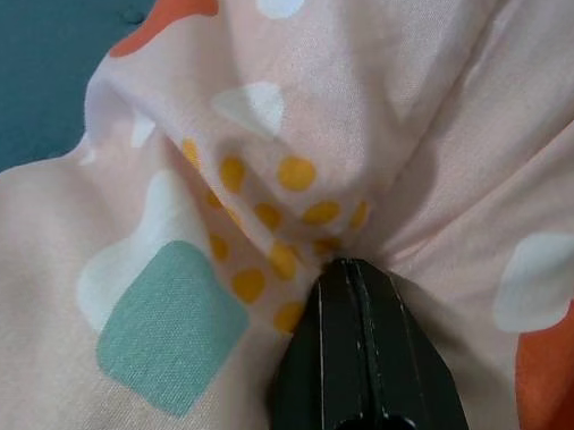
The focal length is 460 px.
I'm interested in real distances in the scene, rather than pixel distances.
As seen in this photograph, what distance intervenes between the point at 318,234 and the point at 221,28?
53mm

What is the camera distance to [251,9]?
4.15 inches

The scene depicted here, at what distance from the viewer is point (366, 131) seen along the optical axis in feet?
0.292

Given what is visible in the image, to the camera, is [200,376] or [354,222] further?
[354,222]

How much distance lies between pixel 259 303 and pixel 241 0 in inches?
2.80

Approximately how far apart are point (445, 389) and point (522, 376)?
27 millimetres

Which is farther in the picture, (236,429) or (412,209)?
(412,209)

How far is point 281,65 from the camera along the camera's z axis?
0.094 meters

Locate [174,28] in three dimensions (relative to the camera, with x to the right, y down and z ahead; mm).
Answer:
(-26, -43, 108)

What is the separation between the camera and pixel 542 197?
91mm

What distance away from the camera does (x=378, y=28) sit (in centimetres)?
8.8

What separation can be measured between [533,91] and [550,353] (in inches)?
2.02

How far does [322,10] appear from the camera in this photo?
91 millimetres

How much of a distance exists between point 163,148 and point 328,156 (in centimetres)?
3.4

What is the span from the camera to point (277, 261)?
8.9 cm

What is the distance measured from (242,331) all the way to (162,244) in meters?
0.021

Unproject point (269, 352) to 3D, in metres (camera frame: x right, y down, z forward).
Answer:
(-0.003, 0.024, 0.081)

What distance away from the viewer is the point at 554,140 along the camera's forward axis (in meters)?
0.089

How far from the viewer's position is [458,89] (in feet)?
0.298

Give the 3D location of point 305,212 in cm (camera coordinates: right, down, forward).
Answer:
(0.4, 0.0, 9.3)
